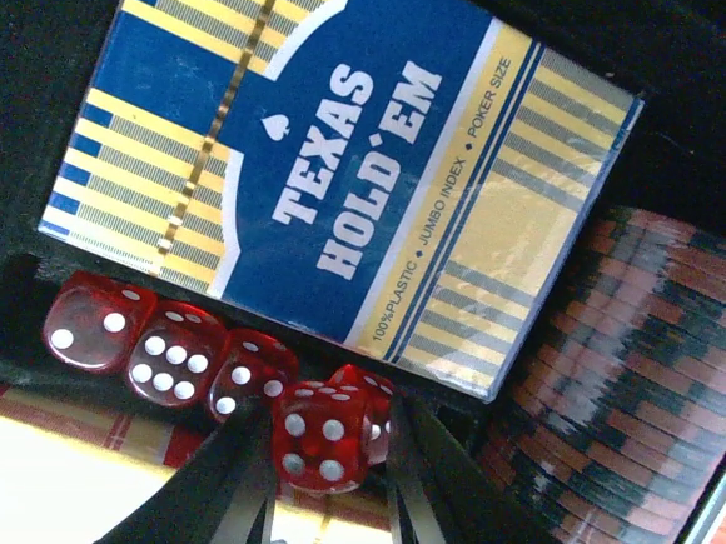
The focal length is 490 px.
If the robot picked up the red-patterned deck at <44, 474>, it would carry it to the blue card deck at <339, 160> by moving it to the right in the frame.
Along the image's vertical axis, the red-patterned deck at <44, 474> is displaced from the blue card deck at <339, 160> in this direction: down.
